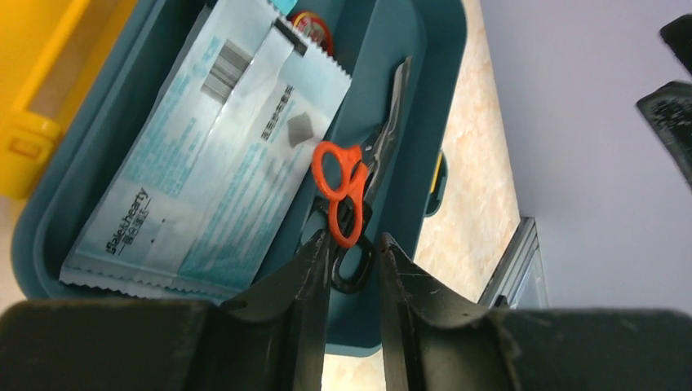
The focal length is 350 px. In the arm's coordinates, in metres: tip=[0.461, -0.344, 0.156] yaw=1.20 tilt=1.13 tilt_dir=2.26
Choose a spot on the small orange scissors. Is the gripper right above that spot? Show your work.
Small orange scissors: at (373, 150)
Where the gripper would land: (346, 240)
Offset right in the image ≈ 0.036 m
Offset up in the image ≈ 0.046 m
Image right, in the arm's axes = (cos(yaw), sin(yaw)) = (cos(1.20), sin(1.20)) = (0.362, 0.932)
Image up, in the arm's axes = (-sin(yaw), cos(yaw)) = (-0.932, 0.362)
Move = offset right × image right + offset up × image up = 0.036 × (0.362, 0.932) + 0.046 × (-0.932, 0.362) = (-0.030, 0.050) m
New position = tip + move = (0.461, -0.344) + (-0.030, 0.050) = (0.431, -0.294) m
Distance to move = √((-0.030)² + 0.050²) = 0.058 m
Lined up (within 0.02 m)? 0.058 ≥ 0.02, so no
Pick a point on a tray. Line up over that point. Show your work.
Tray: at (385, 30)
Where the gripper would land: (346, 240)
Offset right in the image ≈ 0.051 m
Offset up in the image ≈ 0.119 m
Image right, in the arm's axes = (cos(yaw), sin(yaw)) = (cos(1.20), sin(1.20)) = (0.362, 0.932)
Image up, in the arm's axes = (-sin(yaw), cos(yaw)) = (-0.932, 0.362)
Move = offset right × image right + offset up × image up = 0.051 × (0.362, 0.932) + 0.119 × (-0.932, 0.362) = (-0.092, 0.091) m
New position = tip + move = (0.461, -0.344) + (-0.092, 0.091) = (0.369, -0.253) m
Distance to move = √((-0.092)² + 0.091²) = 0.129 m
Lined up before the move (within 0.02 m)? 0.129 ≥ 0.02, so no
